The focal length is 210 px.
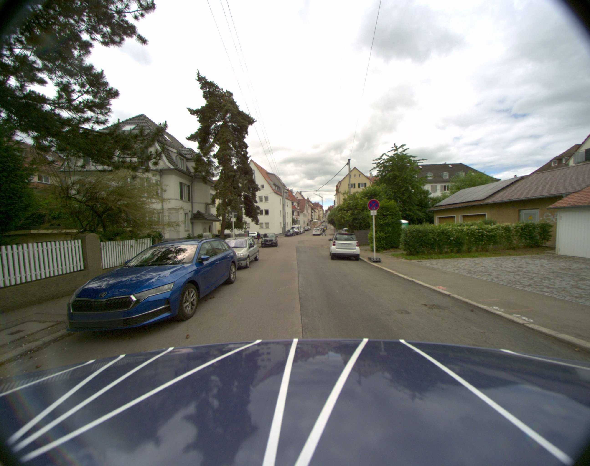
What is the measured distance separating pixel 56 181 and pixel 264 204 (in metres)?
37.9

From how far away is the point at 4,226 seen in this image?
4.14 m

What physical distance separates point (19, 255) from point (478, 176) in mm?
37491

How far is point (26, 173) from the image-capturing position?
4.28 meters

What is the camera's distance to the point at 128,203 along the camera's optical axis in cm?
647

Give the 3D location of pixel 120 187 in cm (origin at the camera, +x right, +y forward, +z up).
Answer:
(-598, 705, 164)

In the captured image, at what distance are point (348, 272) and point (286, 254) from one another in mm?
7347

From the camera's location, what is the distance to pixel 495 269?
8.08 metres

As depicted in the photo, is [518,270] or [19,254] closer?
[19,254]

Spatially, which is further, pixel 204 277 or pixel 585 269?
pixel 585 269

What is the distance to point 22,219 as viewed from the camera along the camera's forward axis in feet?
14.0

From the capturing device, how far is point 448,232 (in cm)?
1122

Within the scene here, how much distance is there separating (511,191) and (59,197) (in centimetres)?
2431

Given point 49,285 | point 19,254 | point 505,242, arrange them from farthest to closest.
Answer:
point 505,242, point 49,285, point 19,254

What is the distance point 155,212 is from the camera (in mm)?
8372

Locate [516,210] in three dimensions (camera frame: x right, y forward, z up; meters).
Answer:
(14.55, 13.67, 1.66)

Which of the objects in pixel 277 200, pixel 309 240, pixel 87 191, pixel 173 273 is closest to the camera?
pixel 173 273

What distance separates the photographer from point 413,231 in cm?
1122

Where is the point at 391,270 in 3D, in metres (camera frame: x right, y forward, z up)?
(3.89, 8.47, -1.45)

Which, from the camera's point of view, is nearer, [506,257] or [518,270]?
[518,270]

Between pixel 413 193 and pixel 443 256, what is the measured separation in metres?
16.8

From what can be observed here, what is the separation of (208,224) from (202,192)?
12.5ft

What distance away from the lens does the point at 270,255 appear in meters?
14.9
